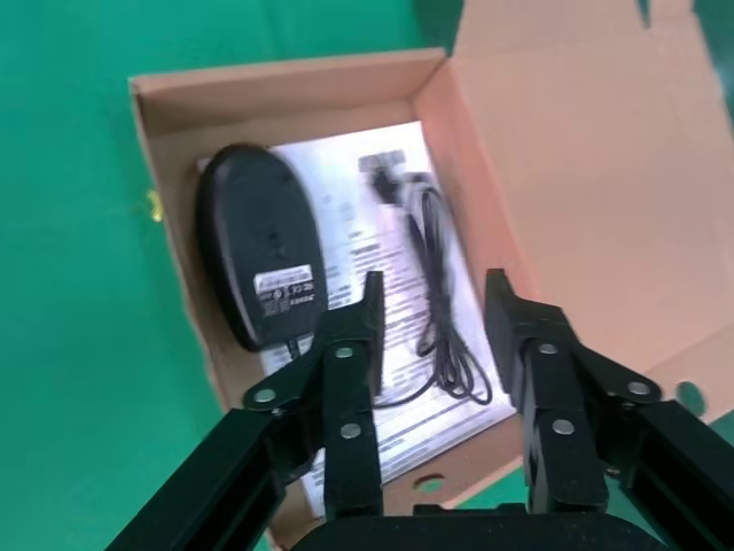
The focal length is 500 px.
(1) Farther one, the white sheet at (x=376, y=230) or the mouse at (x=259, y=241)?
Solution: the white sheet
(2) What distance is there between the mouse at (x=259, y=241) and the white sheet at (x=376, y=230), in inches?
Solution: 3.0 inches
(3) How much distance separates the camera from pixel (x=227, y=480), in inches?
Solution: 3.6 inches
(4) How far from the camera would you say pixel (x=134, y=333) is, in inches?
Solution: 10.1 inches
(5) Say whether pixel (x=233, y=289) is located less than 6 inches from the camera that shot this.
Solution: no
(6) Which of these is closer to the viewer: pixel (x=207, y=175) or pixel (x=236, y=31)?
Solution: pixel (x=207, y=175)
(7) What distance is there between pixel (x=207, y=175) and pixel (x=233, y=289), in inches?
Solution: 2.4 inches
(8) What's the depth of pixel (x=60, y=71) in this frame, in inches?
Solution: 10.4 inches
